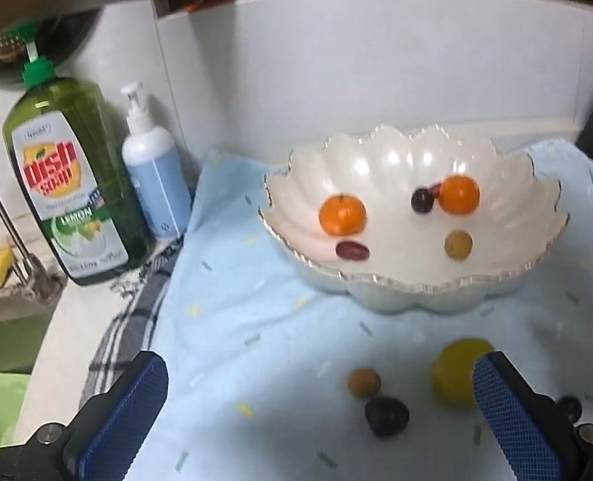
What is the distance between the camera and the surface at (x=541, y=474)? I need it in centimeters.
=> That's 5.7 cm.
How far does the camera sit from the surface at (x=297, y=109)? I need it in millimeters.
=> I'd estimate 433 mm.
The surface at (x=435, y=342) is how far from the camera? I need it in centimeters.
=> I'd say 26.6 cm.
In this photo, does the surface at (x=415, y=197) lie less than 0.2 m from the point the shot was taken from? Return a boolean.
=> false
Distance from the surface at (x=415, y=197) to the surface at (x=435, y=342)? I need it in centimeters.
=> That's roughly 17.4 cm.
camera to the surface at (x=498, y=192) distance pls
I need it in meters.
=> The camera is 0.367 m from the surface at (x=498, y=192).
